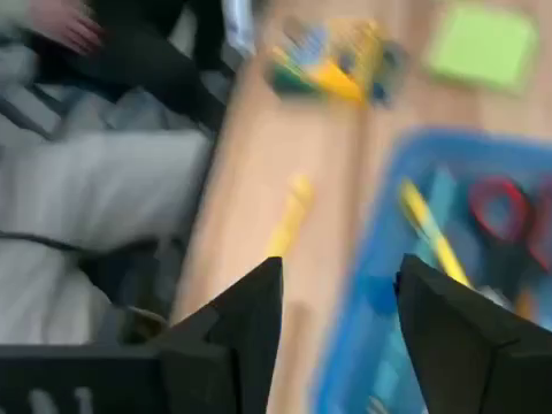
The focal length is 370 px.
Give me the range from the camera to the scissors located at (530,219).
=> 23.1 cm.
closer one? the point at (62,184) / the point at (484,186)
=> The point at (484,186).
If you measured straight from the person located at (69,173) to the point at (392,101) with a ruler, what would you get?
=> 57.5 cm.
